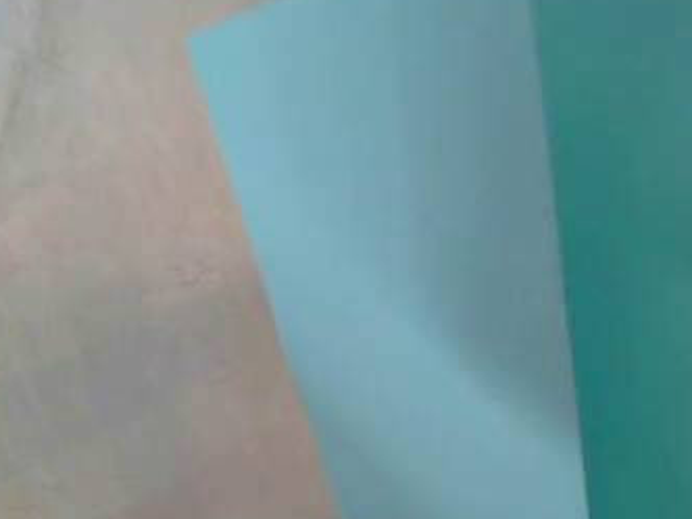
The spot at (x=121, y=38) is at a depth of 20.0 centimeters.
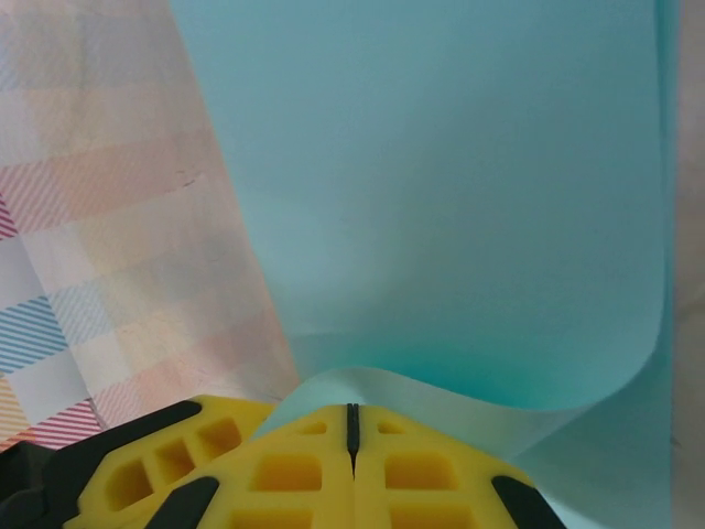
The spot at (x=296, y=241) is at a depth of 11.1 centimeters.
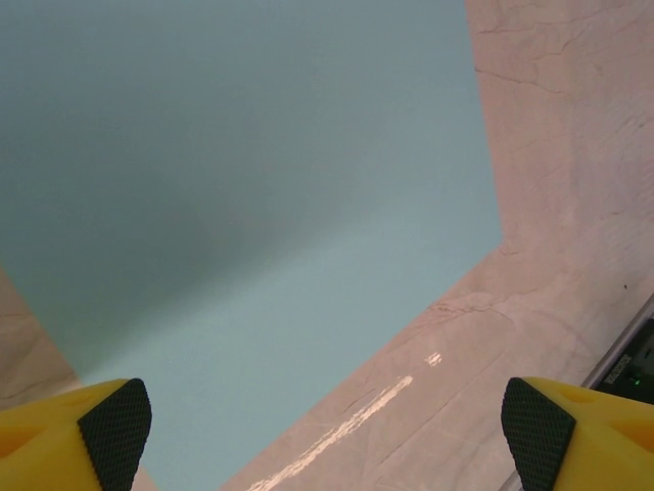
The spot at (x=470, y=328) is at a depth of 20.6 centimeters.
